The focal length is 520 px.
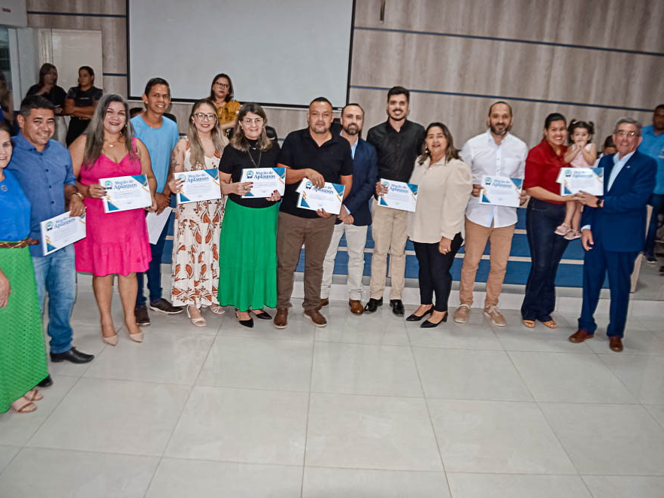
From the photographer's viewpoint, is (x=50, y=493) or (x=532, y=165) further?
(x=532, y=165)

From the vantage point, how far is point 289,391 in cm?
294

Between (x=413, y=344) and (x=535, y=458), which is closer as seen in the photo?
(x=535, y=458)

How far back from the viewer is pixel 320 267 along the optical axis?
3.79 meters

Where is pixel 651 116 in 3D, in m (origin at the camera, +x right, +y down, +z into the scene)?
(4.49, -1.85, 7.28)

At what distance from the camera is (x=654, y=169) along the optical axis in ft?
11.1

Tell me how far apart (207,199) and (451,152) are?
1653 millimetres

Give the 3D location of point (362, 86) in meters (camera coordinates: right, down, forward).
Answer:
(0.41, -2.24, 7.20)

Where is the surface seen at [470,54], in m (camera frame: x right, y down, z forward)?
(1.88, -2.64, 7.09)

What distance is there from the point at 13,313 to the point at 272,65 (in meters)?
5.52

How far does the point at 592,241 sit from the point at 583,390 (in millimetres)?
1094

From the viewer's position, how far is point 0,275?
237 centimetres

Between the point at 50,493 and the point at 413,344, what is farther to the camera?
the point at 413,344

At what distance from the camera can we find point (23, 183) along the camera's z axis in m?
2.66

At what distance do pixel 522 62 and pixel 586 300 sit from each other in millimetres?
4513

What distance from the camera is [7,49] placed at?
7.00 metres

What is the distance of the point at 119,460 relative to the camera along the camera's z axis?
232cm

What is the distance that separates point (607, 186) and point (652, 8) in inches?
196

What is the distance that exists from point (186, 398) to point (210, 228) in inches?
48.5

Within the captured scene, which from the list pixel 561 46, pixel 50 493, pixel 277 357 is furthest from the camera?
pixel 561 46

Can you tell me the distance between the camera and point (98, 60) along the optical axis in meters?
7.17

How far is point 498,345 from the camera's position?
12.1 feet

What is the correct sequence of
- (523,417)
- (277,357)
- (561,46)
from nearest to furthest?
(523,417)
(277,357)
(561,46)
